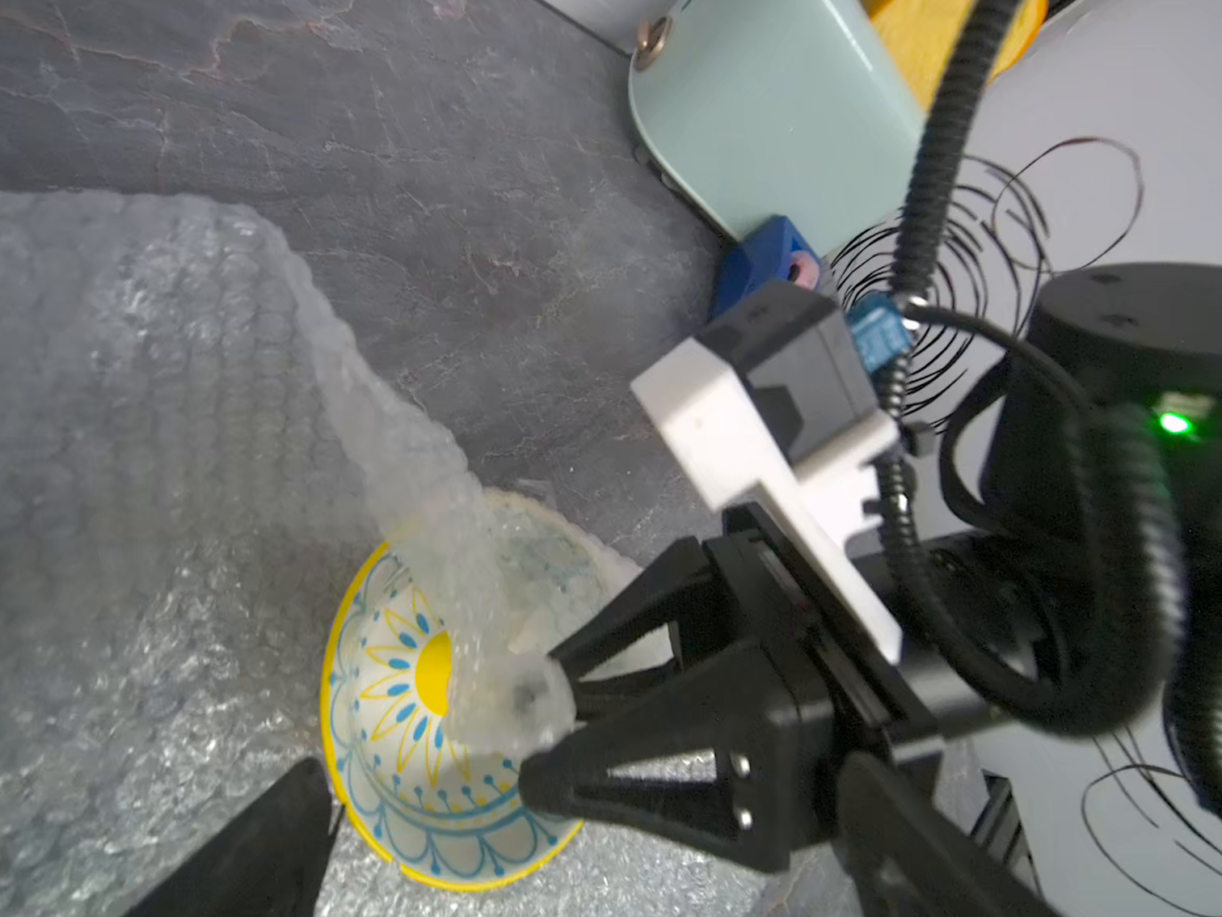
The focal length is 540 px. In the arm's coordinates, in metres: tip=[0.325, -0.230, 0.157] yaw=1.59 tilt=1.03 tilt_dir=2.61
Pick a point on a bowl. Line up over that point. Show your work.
Bowl: at (399, 750)
Spot straight below the gripper: (351, 723)
Offset right in the image: about 0.019 m
Offset up in the image: about -0.009 m
Image right, in the arm's axes = (cos(yaw), sin(yaw)) = (cos(1.59), sin(1.59)) = (-0.019, 1.000)
Image up, in the arm's axes = (-sin(yaw), cos(yaw)) = (-1.000, -0.019)
Move = offset right * image right + offset up * image up = 0.019 * (-0.019, 1.000) + (-0.009) * (-1.000, -0.019) = (0.009, 0.019) m
New position = tip + move = (0.325, -0.230) + (0.009, 0.019) = (0.334, -0.211) m
Length of the move = sqrt(0.009^2 + 0.019^2) = 0.021 m
Lined up before moving (within 0.02 m)? 0.021 >= 0.02, so no
